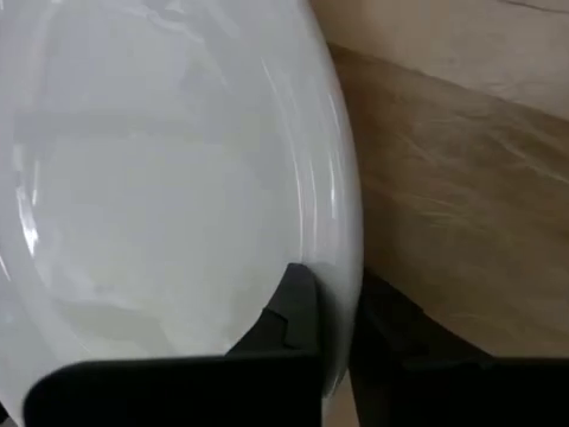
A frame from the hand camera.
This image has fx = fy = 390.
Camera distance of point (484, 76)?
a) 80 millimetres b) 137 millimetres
a)
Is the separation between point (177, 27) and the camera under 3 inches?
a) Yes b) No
b)
